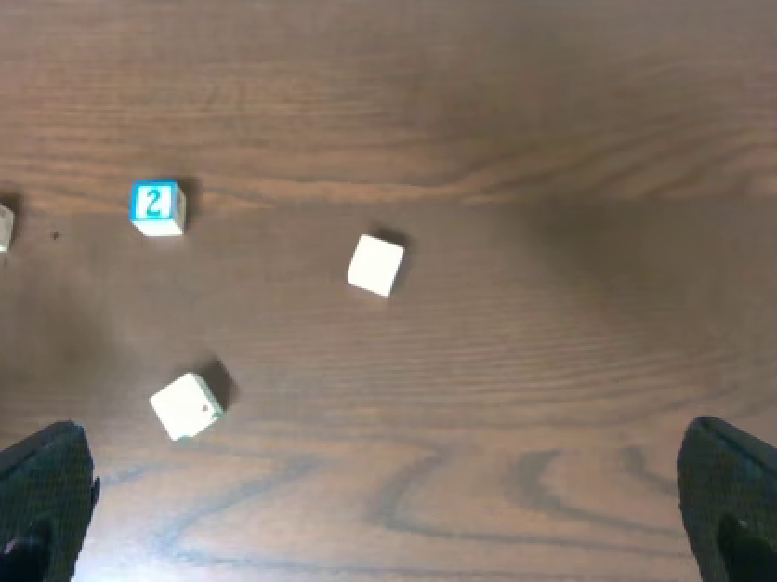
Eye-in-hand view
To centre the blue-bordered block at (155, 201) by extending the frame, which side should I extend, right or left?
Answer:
Left.
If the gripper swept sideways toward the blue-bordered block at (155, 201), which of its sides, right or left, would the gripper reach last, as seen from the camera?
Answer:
Left.
